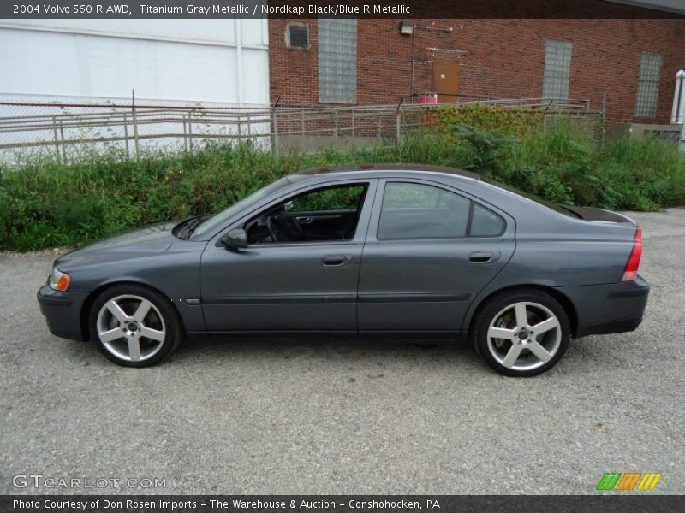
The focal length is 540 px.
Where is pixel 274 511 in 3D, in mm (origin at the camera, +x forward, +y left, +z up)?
(2520, 318, -1192)

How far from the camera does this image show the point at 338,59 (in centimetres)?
1767

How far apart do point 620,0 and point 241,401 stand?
83.6 ft

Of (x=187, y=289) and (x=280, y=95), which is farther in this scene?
(x=280, y=95)

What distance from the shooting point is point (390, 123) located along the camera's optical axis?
13.6 meters

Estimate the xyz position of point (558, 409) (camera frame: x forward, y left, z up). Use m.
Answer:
(3.36, -1.34, -0.96)

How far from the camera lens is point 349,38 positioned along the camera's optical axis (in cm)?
1773

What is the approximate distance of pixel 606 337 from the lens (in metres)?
4.55

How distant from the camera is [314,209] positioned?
5.21 m

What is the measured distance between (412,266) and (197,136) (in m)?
9.63

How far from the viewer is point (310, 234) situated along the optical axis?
450cm

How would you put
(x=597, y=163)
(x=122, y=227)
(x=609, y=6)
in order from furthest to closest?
(x=609, y=6), (x=597, y=163), (x=122, y=227)

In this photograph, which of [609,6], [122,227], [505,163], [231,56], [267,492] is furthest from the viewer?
[609,6]

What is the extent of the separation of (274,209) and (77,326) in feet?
5.38

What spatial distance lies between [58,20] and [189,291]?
45.9 ft

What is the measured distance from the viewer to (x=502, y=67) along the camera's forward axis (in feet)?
67.3

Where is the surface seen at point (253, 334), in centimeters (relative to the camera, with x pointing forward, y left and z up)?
(388, 64, -56)

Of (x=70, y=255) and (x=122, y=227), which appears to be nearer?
(x=70, y=255)

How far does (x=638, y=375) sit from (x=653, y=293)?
227cm

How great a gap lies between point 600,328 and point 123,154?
341 inches

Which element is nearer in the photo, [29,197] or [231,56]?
[29,197]

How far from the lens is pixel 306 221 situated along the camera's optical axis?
15.2ft

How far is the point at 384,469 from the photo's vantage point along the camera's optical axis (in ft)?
9.13
